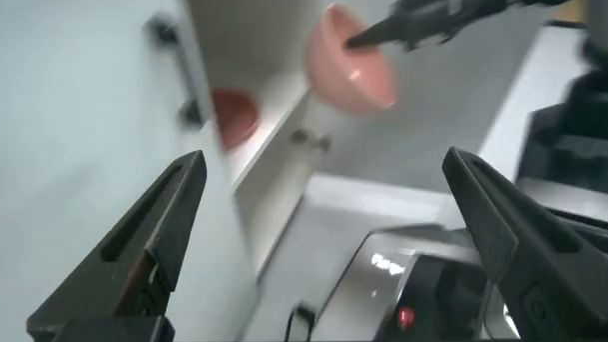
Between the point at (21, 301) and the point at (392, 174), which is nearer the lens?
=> point at (21, 301)
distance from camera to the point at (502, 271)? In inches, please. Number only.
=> 3.7
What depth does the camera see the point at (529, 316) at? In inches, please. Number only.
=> 3.3
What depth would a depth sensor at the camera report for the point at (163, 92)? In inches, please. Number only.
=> 10.8
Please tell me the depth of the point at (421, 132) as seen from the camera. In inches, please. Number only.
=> 29.4
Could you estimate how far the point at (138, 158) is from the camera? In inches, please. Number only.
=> 10.5
